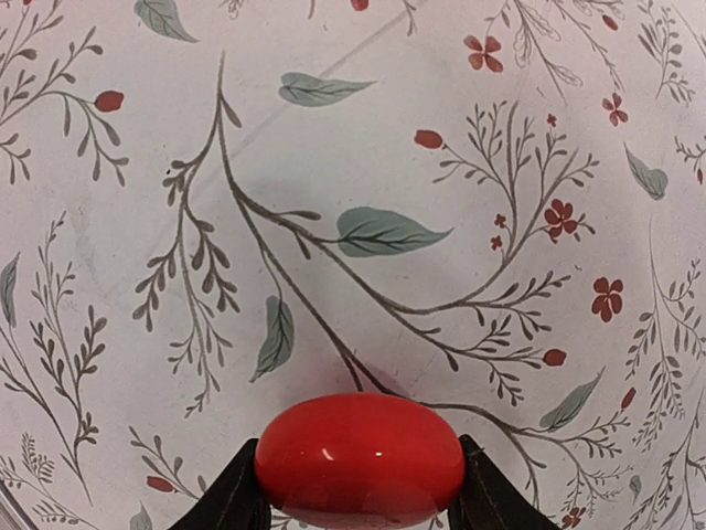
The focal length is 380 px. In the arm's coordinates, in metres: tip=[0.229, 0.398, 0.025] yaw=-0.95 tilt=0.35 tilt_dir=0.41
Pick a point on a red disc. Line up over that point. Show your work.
Red disc: pixel (346, 460)
Where the gripper would land: (359, 455)
Offset right in the picture ≈ -0.005 m
Offset up in the picture ≈ 0.014 m
Picture right, in the arm's axes = (cos(yaw), sin(yaw)) = (cos(-0.95), sin(-0.95)) = (0.582, -0.813)
Picture up, in the arm's axes = (-sin(yaw), cos(yaw)) = (0.813, 0.582)
Move = offset right * picture right + offset up * picture up = -0.005 * (0.582, -0.813) + 0.014 * (0.813, 0.582) = (0.008, 0.012) m
Target = tip + move = (0.229, 0.398) + (0.008, 0.012) = (0.237, 0.410) m
Distance to move = sqrt(0.008^2 + 0.012^2) = 0.014 m
Lined up before moving (within 0.02 m)? 0.014 < 0.02, so yes
